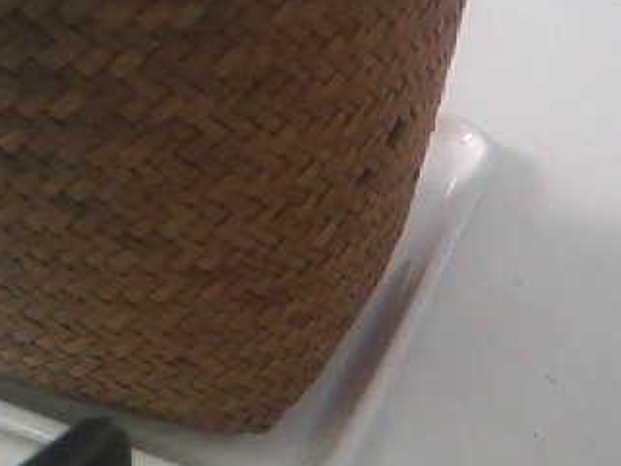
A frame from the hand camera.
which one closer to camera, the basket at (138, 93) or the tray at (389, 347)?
basket
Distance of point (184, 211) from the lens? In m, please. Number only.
0.247
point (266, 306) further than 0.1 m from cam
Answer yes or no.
yes
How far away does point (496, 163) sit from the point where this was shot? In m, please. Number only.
0.486
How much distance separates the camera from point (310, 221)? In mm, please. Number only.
266
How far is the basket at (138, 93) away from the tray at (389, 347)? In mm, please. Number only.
171
